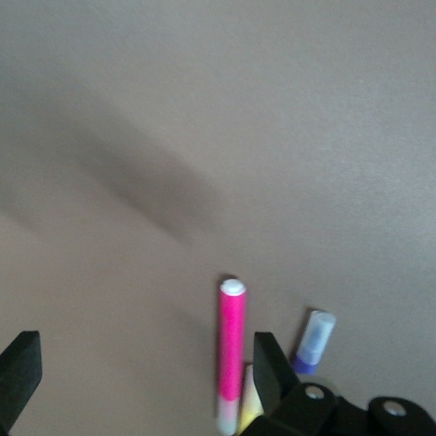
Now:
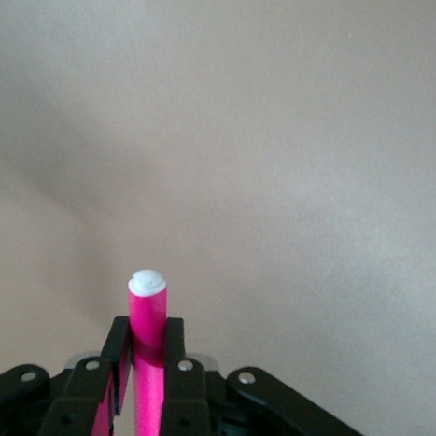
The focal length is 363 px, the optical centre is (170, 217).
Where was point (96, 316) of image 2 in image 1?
[67, 185]
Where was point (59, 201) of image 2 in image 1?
[2, 20]
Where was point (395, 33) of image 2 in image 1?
out of view
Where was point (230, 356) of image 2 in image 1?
[241, 228]
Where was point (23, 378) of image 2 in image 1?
on the gripper
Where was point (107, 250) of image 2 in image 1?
[71, 88]
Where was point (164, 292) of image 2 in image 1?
moved
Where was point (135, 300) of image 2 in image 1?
moved
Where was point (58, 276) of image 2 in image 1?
[14, 132]
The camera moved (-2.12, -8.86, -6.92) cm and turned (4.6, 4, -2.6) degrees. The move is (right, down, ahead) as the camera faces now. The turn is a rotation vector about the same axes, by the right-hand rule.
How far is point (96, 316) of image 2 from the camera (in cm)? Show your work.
Same point in image 1: (67, 185)
Lens distortion: small
With the camera's turn undone = (67, 185) rotated by (-4.6, -4, 2.6) degrees = (40, 209)
Parallax in y = 209 - 316 = -107 px
Pixels from centre = 209 - 217 = -8 px
Depth = (focal length * move down - pixels from centre * move ahead) / parallax = (363 * (-8.86) - (-8) * (-6.92)) / (-107) = (-3216.18 - 55.36) / (-107) = -3271.54 / (-107) = 30.6 cm
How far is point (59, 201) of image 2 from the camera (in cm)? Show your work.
Same point in image 1: (2, 20)
Lens distortion: small
With the camera's turn undone = (2, 20) rotated by (-4.6, -4, 2.6) degrees = (-14, 43)
Parallax in y = 43 - 201 = -158 px
Pixels from centre = 43 - 217 = -174 px
Depth = (focal length * move down - pixels from centre * move ahead) / parallax = (363 * (-8.86) - (-174) * (-6.92)) / (-158) = (-3216.18 - 1204.08) / (-158) = -4420.26 / (-158) = 28.0 cm
